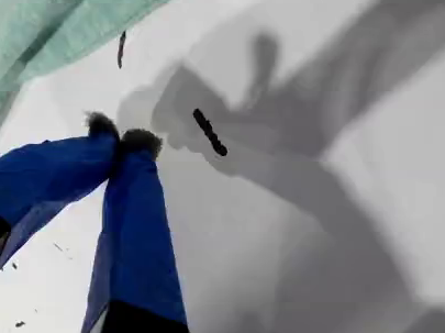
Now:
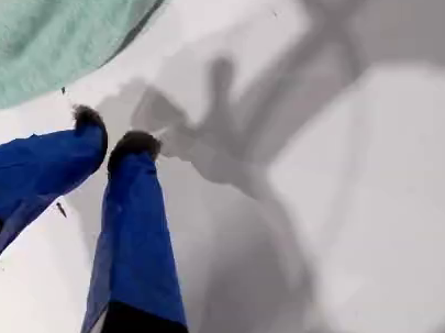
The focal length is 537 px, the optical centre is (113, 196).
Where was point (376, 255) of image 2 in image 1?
out of view
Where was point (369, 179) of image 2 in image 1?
out of view
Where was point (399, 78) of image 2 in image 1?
out of view
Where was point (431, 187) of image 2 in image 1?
out of view
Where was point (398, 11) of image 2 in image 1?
out of view
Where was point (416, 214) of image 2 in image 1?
out of view
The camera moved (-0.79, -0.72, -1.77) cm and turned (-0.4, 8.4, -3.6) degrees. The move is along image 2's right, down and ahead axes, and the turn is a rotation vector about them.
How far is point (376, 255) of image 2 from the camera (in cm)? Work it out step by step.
In image 1: out of view, so can't triangulate
Depth ≈ 16.4 cm
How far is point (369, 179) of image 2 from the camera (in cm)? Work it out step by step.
In image 1: out of view, so can't triangulate
Depth ≈ 16.0 cm
